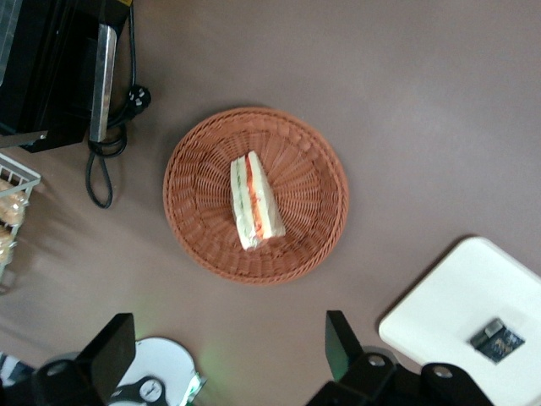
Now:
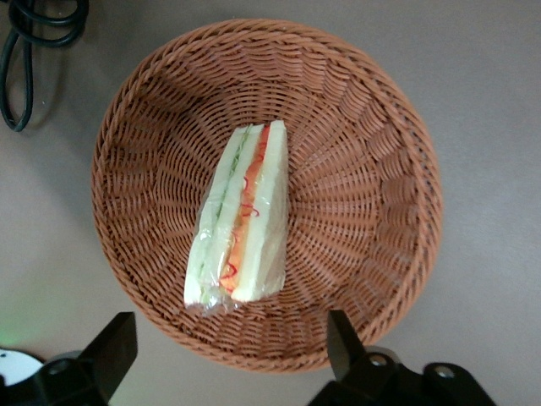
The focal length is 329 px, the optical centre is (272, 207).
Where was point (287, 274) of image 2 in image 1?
[285, 225]
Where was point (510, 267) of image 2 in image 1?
[392, 178]
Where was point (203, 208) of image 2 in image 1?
[234, 206]
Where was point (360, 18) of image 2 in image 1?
[271, 86]
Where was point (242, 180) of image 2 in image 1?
[246, 187]
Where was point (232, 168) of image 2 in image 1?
[238, 183]
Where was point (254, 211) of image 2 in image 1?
[257, 199]
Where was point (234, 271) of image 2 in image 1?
[260, 227]
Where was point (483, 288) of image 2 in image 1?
[384, 194]
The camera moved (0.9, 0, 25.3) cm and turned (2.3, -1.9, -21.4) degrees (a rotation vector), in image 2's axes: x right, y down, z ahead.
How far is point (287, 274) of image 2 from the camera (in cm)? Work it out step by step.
In image 1: (285, 225)
Lens distortion: small
Without the rotation = (285, 225) rotated by (-2.3, 1.9, 21.4) degrees = (286, 244)
Shift in y = 244 - 274 = -30 px
Pixels from centre = 244 - 207 = 37 px
Depth = (focal length * move down - pixels from centre * move ahead) / shift = (329 * 0 - 37 * 25.3) / (-30) = (0 - 936.1) / (-30) = -936.1 / (-30) = 31.2 cm
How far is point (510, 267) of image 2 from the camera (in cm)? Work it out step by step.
In image 1: (392, 178)
Lens distortion: small
Without the rotation = (392, 178) rotated by (-2.3, 1.9, 21.4) degrees = (404, 239)
Shift in x = 404 - 510 = -106 px
Pixels from centre = 404 - 272 = 132 px
Depth = (focal length * move right - pixels from centre * move ahead) / shift = (329 * 0.9 - 132 * 25.3) / (-106) = (296.1 - 3339.6) / (-106) = -3043.5 / (-106) = 28.7 cm
